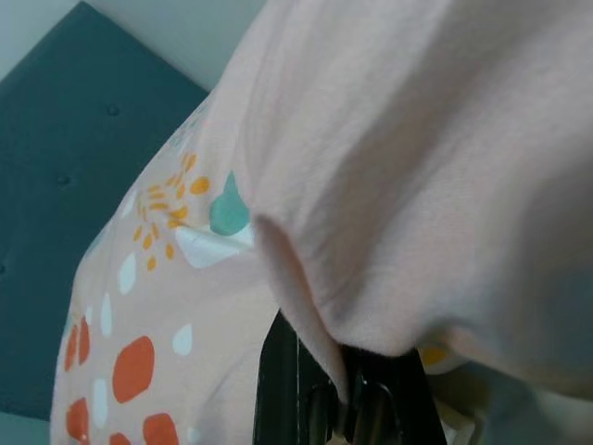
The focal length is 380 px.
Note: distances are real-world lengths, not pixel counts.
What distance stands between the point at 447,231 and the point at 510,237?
12 mm

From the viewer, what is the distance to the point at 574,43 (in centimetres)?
6.2

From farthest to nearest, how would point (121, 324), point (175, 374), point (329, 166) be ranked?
point (121, 324), point (175, 374), point (329, 166)

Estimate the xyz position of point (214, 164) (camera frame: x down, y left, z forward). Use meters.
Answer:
(-0.023, 0.036, 0.165)

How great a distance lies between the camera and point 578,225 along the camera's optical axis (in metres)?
0.066

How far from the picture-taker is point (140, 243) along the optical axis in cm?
19.8

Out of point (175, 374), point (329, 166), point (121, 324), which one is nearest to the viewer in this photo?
point (329, 166)

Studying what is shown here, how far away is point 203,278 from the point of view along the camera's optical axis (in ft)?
0.493

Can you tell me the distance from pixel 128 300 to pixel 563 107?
190mm

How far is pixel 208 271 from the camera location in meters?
0.150

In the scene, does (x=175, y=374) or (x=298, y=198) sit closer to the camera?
(x=298, y=198)

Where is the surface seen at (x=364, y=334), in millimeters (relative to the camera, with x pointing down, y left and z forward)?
(21, -12, 67)

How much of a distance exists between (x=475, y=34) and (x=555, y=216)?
35 millimetres

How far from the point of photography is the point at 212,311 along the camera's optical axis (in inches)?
5.45

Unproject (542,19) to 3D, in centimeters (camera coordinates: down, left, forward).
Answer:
(-3.3, -4.1, 6.2)

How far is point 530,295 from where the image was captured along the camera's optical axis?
68 millimetres

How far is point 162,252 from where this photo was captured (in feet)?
0.580

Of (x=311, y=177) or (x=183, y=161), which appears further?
(x=183, y=161)

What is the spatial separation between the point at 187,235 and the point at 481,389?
0.401ft

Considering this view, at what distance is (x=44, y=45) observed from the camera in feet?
2.975

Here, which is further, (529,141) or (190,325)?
(190,325)

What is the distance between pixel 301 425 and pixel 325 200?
0.039 m

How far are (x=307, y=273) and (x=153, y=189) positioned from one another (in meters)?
0.171
